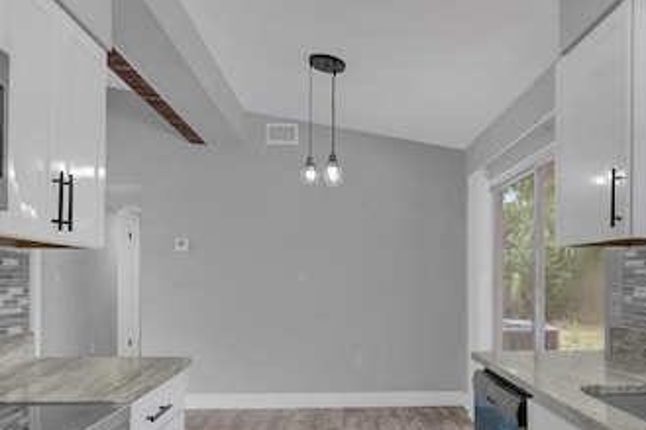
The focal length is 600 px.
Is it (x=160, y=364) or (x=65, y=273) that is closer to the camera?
(x=160, y=364)

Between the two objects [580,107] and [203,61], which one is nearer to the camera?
[580,107]

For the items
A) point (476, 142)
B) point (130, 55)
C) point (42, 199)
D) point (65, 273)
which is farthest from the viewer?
point (65, 273)

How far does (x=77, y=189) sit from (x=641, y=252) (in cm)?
223

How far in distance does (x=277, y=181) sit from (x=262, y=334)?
1.46 meters

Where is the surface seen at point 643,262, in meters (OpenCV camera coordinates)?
(1.35, 0.20, 2.42)

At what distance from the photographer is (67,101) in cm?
209

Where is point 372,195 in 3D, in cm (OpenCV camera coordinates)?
(48, -18, 572)

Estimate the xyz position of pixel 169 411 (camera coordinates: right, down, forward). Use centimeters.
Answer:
(-56, 73, 220)

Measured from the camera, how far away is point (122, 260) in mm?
6984

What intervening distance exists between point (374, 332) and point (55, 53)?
4174 millimetres

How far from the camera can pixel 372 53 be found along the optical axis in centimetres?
390

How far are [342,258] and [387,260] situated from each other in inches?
17.0

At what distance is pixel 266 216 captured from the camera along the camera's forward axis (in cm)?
574

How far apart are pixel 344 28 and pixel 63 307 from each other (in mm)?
4450

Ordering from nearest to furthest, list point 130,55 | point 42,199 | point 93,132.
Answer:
point 42,199, point 93,132, point 130,55

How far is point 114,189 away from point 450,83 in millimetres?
3360

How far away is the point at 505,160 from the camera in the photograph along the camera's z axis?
4683mm

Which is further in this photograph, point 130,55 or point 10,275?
point 130,55

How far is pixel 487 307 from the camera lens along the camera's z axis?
5271mm

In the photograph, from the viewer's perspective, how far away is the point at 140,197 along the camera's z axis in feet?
19.1

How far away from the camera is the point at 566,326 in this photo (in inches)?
144

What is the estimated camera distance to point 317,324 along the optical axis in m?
5.64
